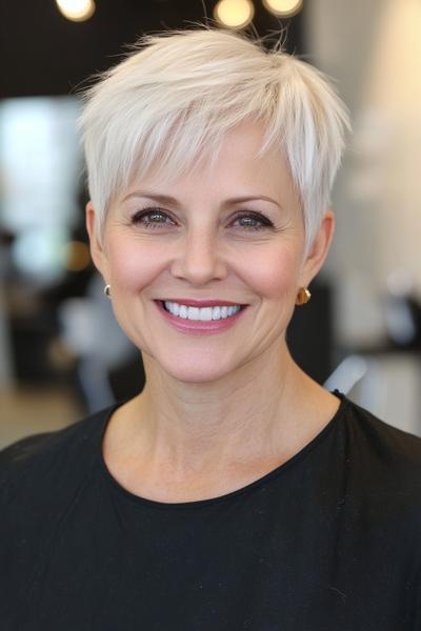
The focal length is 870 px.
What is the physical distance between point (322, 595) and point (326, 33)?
2638mm

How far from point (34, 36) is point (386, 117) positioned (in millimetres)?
1431

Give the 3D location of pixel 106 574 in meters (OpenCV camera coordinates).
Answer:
(-0.15, 0.39, 1.29)

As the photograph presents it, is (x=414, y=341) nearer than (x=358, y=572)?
No

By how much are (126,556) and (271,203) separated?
1.84ft

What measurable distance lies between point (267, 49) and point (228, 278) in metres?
0.39

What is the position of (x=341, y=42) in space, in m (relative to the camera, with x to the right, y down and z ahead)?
(0.51, -1.07, 3.40)

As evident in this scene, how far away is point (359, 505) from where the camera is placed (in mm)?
1214

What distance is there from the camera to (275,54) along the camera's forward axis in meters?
1.26

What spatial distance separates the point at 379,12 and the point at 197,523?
8.54 ft

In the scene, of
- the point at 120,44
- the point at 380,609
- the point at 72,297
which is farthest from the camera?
the point at 72,297

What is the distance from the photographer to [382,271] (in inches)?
144

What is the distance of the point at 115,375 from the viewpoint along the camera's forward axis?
370 cm

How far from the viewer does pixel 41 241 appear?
577 cm

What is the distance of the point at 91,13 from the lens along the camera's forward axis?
8.24 feet

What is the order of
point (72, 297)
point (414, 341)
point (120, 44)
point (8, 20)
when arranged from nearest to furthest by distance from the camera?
point (120, 44) < point (8, 20) < point (414, 341) < point (72, 297)

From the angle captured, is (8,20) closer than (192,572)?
No

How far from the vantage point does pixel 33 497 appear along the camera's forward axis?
1.45m

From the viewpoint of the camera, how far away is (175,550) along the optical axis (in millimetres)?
1253

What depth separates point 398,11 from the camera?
10.7ft

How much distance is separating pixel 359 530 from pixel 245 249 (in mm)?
415

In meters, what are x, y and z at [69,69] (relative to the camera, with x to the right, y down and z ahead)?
(-0.50, -0.88, 3.10)

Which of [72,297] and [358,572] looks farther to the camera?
[72,297]
